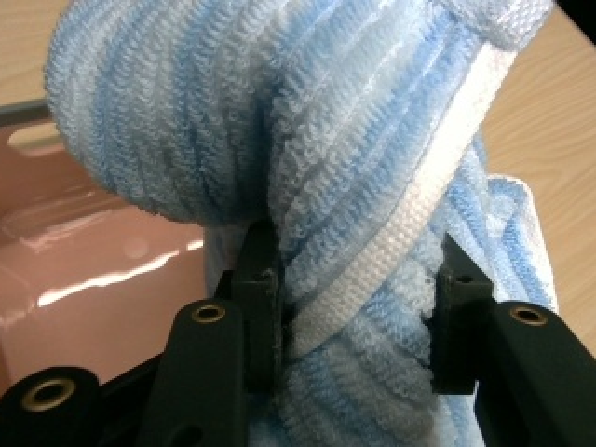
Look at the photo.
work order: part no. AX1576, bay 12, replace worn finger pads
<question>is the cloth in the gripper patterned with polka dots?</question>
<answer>no, it's striped</answer>
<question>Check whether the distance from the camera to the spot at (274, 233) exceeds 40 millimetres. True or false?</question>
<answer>true</answer>
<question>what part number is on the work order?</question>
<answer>the part number is AX1576.</answer>
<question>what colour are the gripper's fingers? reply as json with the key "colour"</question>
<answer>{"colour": "black"}</answer>
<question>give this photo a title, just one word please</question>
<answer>gripped</answer>
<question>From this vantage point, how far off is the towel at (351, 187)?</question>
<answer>74 millimetres</answer>
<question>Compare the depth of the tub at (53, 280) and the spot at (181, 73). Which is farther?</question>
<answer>the tub at (53, 280)</answer>
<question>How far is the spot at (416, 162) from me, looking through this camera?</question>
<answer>73 millimetres</answer>
